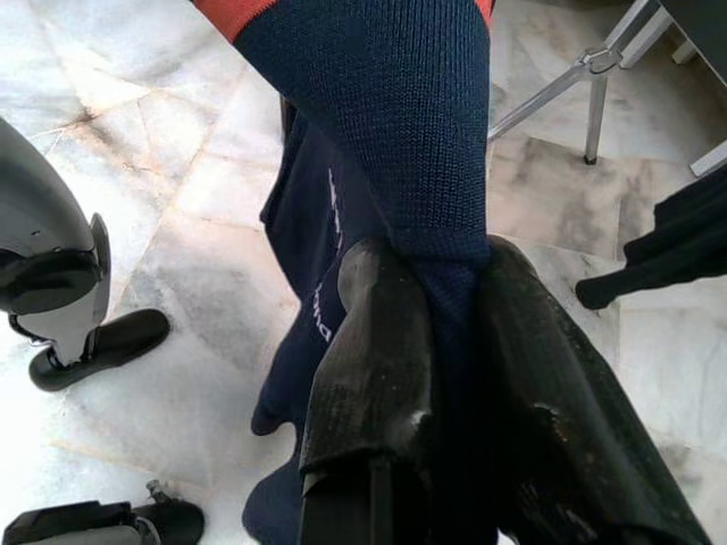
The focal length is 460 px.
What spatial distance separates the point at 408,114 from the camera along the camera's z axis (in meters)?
0.071

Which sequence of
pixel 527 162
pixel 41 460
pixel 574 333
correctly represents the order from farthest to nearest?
pixel 527 162, pixel 41 460, pixel 574 333

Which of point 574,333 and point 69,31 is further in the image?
point 69,31

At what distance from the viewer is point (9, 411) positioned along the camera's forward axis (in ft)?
2.066

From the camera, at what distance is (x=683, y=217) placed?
762 millimetres

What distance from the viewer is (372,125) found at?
74 mm

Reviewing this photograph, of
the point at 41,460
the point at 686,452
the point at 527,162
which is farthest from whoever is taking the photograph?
the point at 527,162

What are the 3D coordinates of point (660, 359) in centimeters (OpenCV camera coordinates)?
(59.9, 18.8, 91.8)

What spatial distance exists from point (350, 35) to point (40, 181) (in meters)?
0.325

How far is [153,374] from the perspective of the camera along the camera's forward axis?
694 millimetres

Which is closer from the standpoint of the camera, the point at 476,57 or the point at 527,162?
the point at 476,57

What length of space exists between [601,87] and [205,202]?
0.791m

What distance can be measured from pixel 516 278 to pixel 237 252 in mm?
787

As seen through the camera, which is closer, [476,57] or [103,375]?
[476,57]

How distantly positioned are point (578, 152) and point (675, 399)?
0.601m

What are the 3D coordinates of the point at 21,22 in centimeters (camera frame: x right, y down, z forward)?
(-69.8, -49.7, 92.7)

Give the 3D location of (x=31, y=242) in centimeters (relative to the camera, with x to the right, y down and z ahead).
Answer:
(-25.0, -1.8, 34.0)

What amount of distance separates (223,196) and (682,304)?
0.994 meters

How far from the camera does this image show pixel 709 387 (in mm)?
916

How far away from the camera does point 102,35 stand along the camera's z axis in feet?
3.145

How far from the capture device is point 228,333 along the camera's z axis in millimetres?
749

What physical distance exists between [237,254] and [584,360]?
2.614ft

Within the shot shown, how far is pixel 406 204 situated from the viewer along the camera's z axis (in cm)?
7.5
